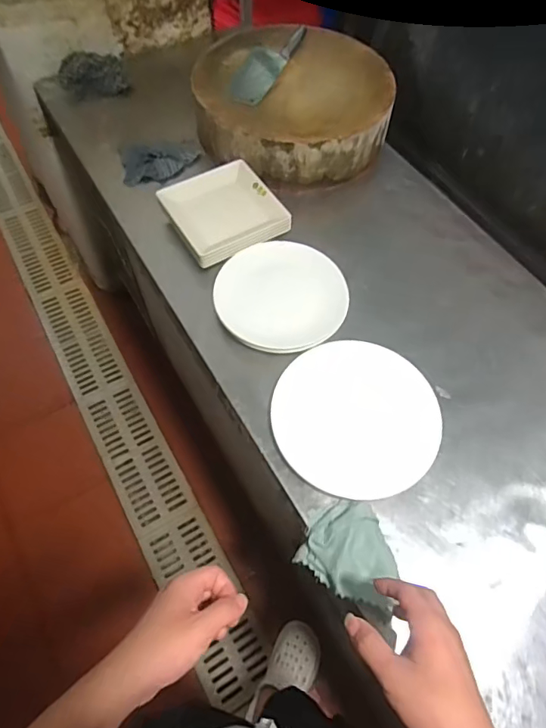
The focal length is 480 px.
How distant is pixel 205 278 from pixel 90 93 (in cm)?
68.3

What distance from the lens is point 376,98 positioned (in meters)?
0.962

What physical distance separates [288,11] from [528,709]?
2.400m

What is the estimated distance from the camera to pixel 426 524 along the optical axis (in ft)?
2.149

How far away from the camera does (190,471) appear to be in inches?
59.99

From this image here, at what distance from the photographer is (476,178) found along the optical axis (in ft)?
6.798

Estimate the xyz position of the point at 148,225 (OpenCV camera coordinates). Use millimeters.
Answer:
(-240, -268, 918)

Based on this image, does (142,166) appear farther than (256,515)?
No

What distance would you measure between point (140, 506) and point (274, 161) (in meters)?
1.094

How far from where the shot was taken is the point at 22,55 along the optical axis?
1112 mm

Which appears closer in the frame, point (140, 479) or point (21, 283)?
point (140, 479)

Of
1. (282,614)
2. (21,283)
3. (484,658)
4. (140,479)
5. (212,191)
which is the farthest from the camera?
(21,283)

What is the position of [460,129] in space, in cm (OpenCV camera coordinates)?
(79.4, -99.2, 201.0)

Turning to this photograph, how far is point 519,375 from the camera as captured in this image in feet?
2.490

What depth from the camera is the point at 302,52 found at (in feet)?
3.465

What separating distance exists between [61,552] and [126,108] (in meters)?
1.415

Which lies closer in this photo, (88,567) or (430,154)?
(88,567)

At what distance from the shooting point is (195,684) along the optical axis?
1213mm

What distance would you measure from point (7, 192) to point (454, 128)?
2085 mm

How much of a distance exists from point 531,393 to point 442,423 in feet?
0.560

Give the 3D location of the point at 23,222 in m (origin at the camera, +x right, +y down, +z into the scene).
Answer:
(-1.134, -0.643, 2.159)

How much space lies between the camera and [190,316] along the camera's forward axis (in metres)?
0.821

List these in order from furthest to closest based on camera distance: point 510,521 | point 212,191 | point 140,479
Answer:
point 140,479
point 212,191
point 510,521
